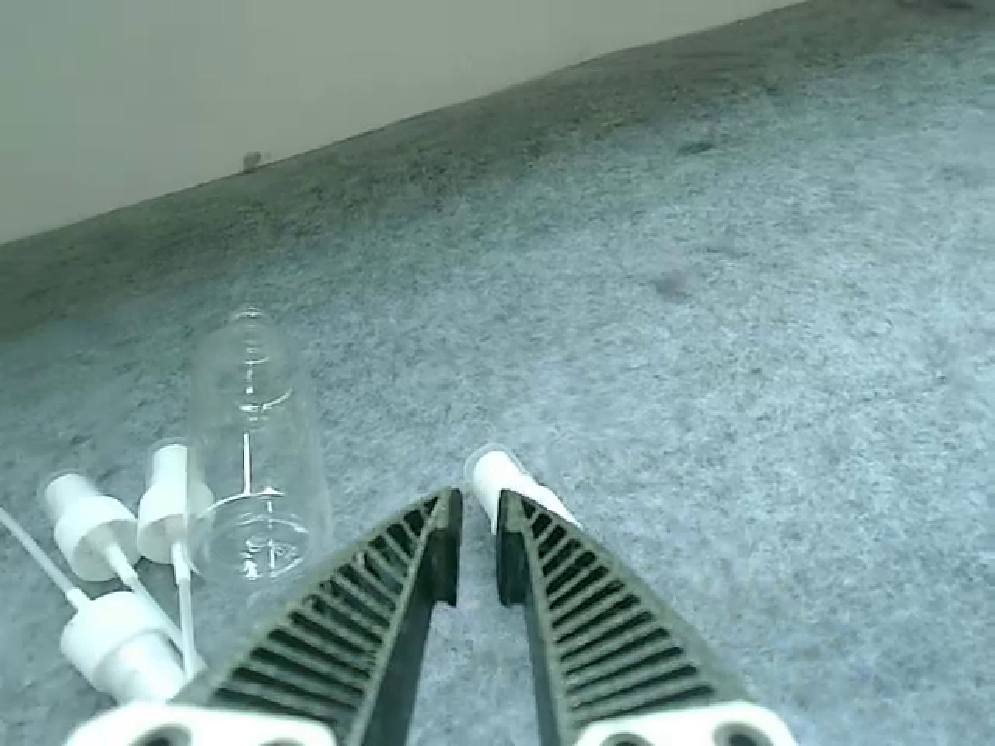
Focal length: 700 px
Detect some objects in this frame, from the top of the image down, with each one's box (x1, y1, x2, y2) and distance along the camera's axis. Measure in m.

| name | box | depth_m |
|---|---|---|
| clear plastic bottle | [187, 308, 330, 581] | 0.241 |
| white spray pump nozzle | [137, 438, 204, 679] | 0.216 |
| white plastic cap | [137, 440, 187, 564] | 0.219 |
| white plastic cap | [465, 444, 580, 533] | 0.217 |
| white plastic cap | [42, 472, 138, 581] | 0.219 |
| white plastic cap | [61, 591, 185, 702] | 0.191 |

